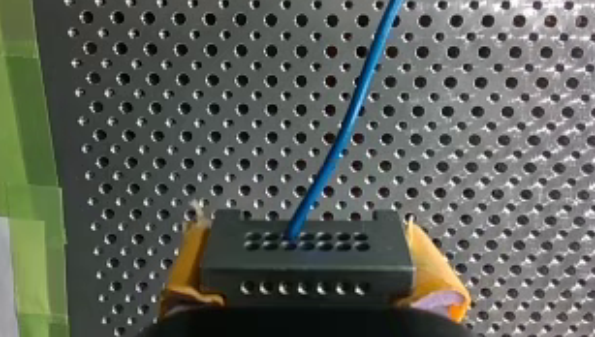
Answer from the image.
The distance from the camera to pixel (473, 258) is 44 centimeters.
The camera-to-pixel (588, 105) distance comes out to 39 centimeters.
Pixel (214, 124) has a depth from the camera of 40 centimeters.
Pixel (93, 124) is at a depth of 41 centimeters.
